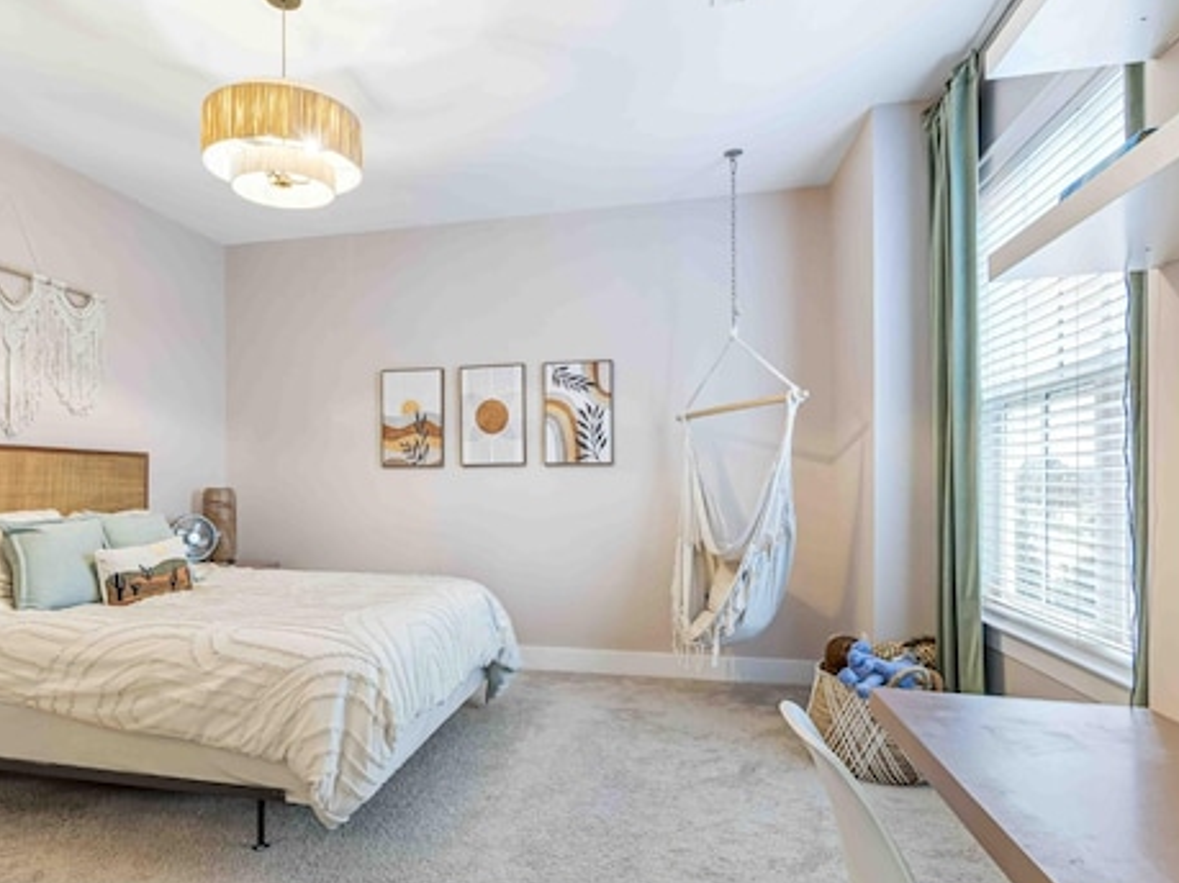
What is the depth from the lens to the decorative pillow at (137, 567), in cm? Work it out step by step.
Edges: (97, 580), (189, 563)
True span across the view ≈ 37.7 cm
Span in pixels = √((189 - 97)² + (580 - 563)²) = 94 px
Focal length ≈ 730 px
Distance = focal length × true span / span in pixels = 730 × 37.7 / 94 = 292.8 cm
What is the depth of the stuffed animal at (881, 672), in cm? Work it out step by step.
Edges: (846, 654), (922, 684)
True span across the view ≈ 29.1 cm
Span in pixels = √((922 - 846)² + (684 - 654)²) = 82 px
Distance = focal length × true span / span in pixels = 730 × 29.1 / 82 = 259.1 cm
